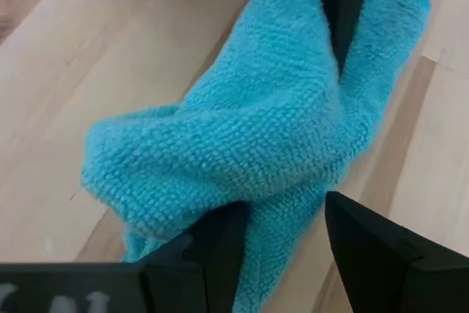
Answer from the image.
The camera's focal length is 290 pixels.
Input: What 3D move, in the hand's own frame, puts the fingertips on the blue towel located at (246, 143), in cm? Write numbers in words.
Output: Left: one centimetre, up: three centimetres, back: two centimetres.
